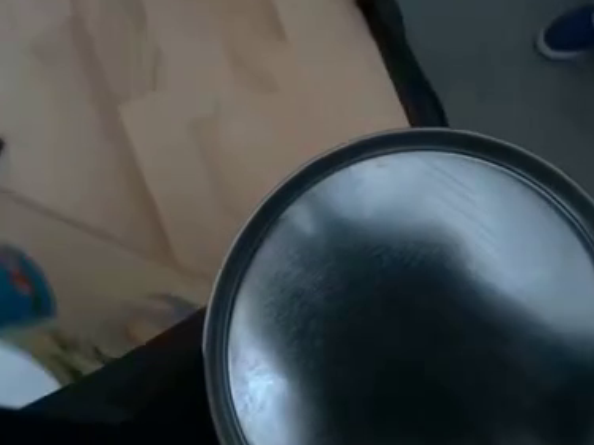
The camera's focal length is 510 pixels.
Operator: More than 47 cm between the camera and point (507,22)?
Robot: yes
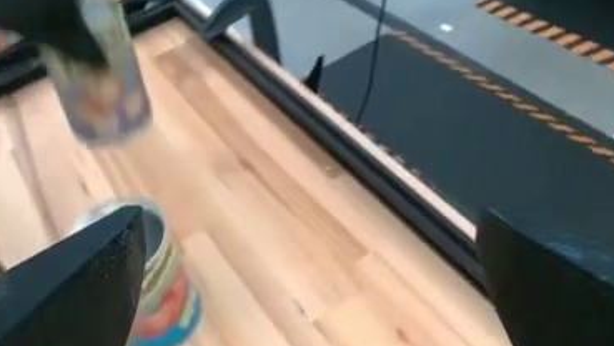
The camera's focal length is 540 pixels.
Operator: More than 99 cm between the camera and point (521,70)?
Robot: yes
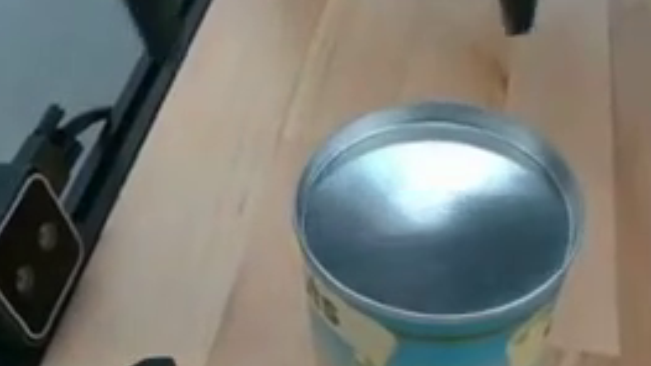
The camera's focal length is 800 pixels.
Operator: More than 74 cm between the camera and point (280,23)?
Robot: no
